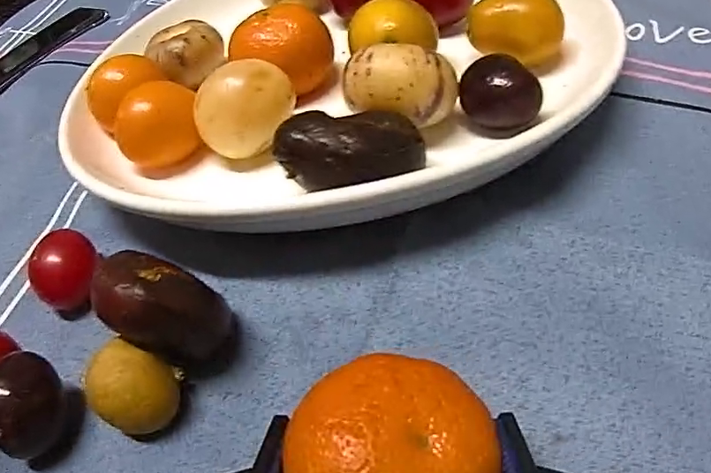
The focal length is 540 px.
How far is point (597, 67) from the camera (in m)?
0.179
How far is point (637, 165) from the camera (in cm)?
17.7
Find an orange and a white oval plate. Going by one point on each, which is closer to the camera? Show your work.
Orange: at (392, 458), depth ≈ 9.2 cm
White oval plate: at (225, 207), depth ≈ 14.1 cm
Comparison: 9.2 < 14.1
Answer: orange
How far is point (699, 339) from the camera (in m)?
0.134
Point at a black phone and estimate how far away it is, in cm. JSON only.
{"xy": [34, 48], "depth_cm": 35.9}
